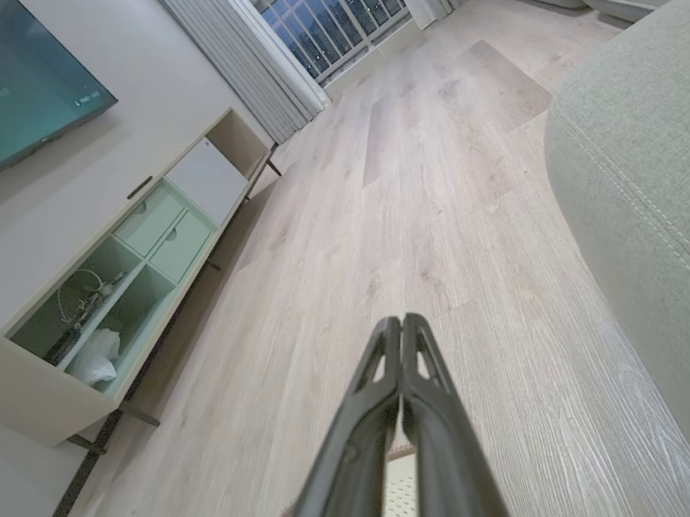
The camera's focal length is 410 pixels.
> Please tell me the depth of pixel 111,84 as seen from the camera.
242.5 centimetres
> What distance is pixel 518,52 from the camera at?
158.7 centimetres
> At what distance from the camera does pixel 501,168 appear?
106.3 centimetres
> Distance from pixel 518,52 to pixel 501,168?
84.0 centimetres
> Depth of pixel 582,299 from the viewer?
61.4 centimetres
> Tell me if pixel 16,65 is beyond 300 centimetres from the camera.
no
